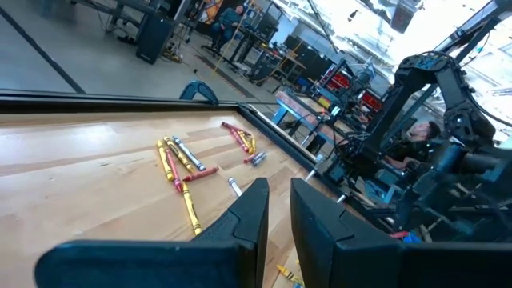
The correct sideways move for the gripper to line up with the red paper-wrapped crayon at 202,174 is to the left.
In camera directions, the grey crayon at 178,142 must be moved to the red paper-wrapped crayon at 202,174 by 4.8 centimetres to the right, 5.3 centimetres down and 3.3 centimetres back.
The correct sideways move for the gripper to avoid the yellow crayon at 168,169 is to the right.
